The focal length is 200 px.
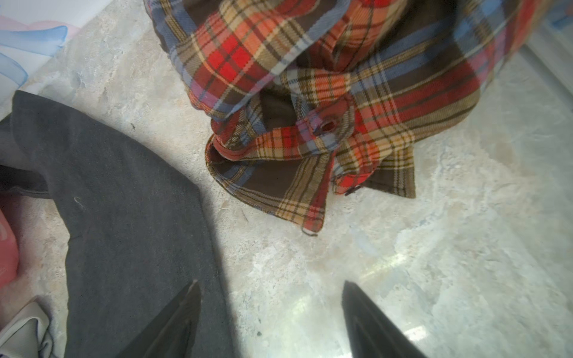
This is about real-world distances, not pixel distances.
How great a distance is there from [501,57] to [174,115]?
0.252 metres

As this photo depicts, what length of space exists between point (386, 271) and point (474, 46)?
142 millimetres

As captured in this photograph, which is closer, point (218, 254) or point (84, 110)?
point (218, 254)

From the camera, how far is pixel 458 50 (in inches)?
4.42

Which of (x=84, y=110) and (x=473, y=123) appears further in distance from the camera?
(x=84, y=110)

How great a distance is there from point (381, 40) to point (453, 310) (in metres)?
0.177

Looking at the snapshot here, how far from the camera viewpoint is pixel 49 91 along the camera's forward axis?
10.24 inches

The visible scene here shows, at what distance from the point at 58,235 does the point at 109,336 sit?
0.128m

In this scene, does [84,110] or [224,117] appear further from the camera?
[84,110]

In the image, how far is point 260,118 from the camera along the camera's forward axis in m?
0.146

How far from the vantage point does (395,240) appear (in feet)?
0.498

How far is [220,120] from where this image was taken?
0.132 metres

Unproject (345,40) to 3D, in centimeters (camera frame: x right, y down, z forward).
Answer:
(4.1, -7.2, 11.0)

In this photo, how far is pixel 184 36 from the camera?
0.115 metres

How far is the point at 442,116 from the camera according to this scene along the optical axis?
12.4cm

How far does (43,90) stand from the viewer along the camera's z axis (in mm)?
263

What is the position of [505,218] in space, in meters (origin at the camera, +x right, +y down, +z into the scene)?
(0.160, 0.025, 0.138)
